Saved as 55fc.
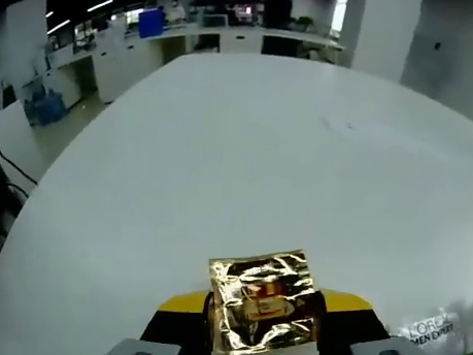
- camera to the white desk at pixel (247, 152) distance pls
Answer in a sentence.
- The white desk at pixel (247, 152) lies at roughly 10.2 in from the camera.
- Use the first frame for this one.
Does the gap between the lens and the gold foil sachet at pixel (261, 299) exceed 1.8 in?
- yep
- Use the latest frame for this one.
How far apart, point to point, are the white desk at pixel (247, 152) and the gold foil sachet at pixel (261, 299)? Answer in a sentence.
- From the white desk at pixel (247, 152) to the gold foil sachet at pixel (261, 299) it is 7.0 in.
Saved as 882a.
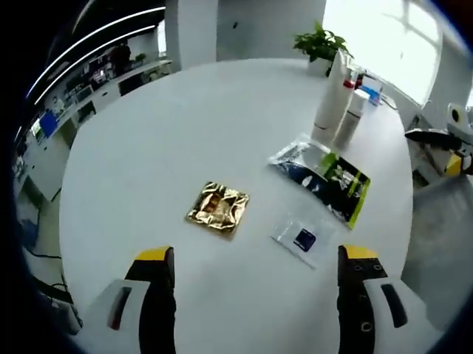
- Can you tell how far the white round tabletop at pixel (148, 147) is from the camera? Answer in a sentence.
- By my estimate, the white round tabletop at pixel (148, 147) is 9.9 in from the camera.
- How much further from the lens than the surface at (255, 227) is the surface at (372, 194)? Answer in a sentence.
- The depth gap between the surface at (255, 227) and the farther surface at (372, 194) is 1.4 in.
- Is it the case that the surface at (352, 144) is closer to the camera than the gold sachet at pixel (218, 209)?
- nope
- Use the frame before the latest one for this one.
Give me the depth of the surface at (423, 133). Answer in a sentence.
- From the lens, the surface at (423, 133) is about 13.9 in away.
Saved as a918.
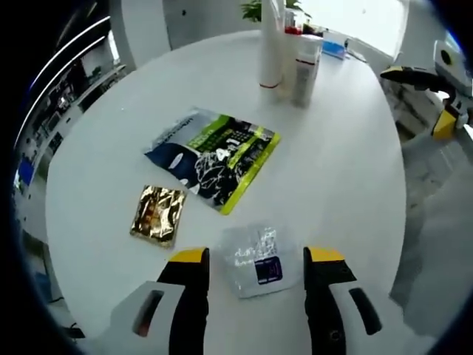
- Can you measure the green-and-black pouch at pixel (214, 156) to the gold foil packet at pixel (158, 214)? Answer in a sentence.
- Taking depth into account, the green-and-black pouch at pixel (214, 156) and the gold foil packet at pixel (158, 214) are 3.6 in apart.
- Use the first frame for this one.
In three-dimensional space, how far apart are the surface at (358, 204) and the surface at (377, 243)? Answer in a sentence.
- The Euclidean distance from the surface at (358, 204) to the surface at (377, 243) measures 1.9 in.
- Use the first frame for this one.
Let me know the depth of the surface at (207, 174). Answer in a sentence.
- The surface at (207, 174) has a depth from the camera of 9.0 in.
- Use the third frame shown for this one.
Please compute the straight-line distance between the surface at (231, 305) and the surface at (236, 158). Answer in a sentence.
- The surface at (231, 305) and the surface at (236, 158) sit about 5.9 in from each other.
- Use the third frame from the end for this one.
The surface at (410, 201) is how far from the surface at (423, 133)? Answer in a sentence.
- The straight-line distance between the surface at (423, 133) and the surface at (410, 201) is 11.6 in.
